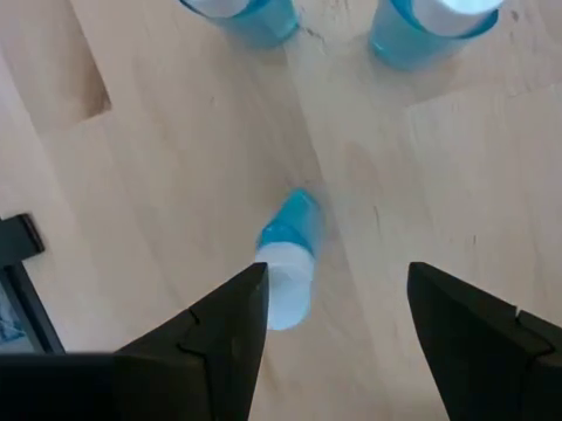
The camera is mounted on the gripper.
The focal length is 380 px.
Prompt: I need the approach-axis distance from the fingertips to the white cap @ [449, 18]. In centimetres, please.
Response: 1.3 centimetres

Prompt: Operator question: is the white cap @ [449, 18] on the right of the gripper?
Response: Yes

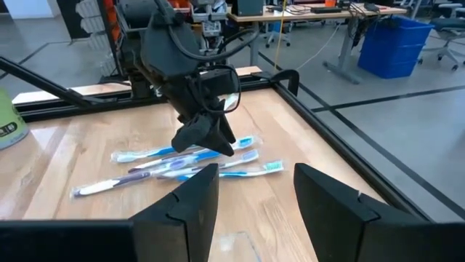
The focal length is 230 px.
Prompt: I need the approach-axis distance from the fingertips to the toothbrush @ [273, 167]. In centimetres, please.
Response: 27.3 centimetres

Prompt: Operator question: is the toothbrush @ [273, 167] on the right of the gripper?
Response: Yes

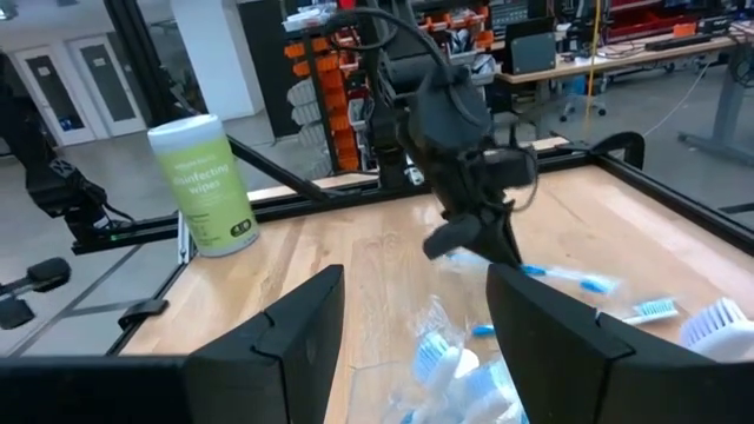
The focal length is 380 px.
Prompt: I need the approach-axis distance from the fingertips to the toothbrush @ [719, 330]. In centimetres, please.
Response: 1.5 centimetres

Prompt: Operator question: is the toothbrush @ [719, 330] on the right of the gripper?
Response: Yes

